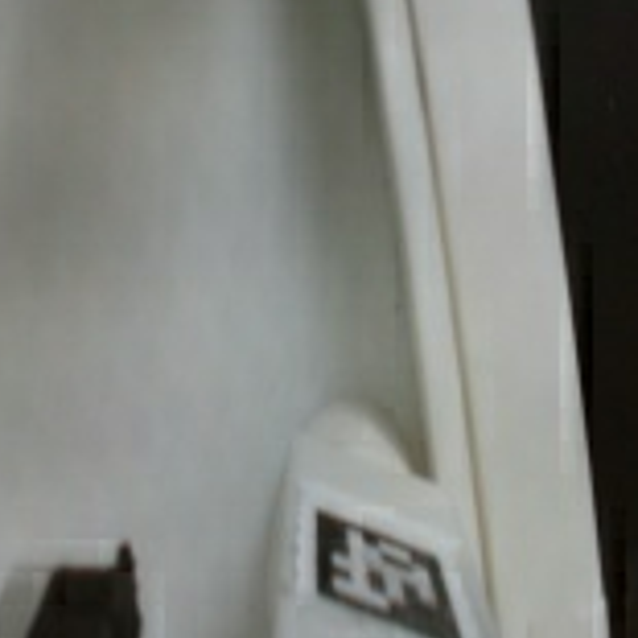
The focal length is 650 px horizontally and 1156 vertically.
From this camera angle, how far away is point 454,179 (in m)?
0.12

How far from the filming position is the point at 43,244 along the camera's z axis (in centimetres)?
14.7

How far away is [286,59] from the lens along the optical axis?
0.14 meters

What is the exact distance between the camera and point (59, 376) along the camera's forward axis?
0.491 ft

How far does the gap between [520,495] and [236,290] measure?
2.60 inches

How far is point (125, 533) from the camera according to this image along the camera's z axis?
153 mm

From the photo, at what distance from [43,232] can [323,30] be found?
2.66 inches

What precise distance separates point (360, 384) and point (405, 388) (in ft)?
0.03

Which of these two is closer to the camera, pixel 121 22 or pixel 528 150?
pixel 528 150

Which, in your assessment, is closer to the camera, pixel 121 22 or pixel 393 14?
pixel 393 14

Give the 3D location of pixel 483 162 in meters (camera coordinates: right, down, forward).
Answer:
(0.031, -0.016, 0.119)

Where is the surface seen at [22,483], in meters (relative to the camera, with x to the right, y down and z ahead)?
(-0.067, 0.021, 0.152)

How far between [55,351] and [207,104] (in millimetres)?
47

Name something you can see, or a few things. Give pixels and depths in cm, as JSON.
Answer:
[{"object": "leg", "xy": [384, 557], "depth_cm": 9.9}]

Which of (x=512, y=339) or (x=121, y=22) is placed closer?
(x=512, y=339)

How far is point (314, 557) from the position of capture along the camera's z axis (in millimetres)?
95

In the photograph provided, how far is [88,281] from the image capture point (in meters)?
0.15

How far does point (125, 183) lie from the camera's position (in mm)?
146
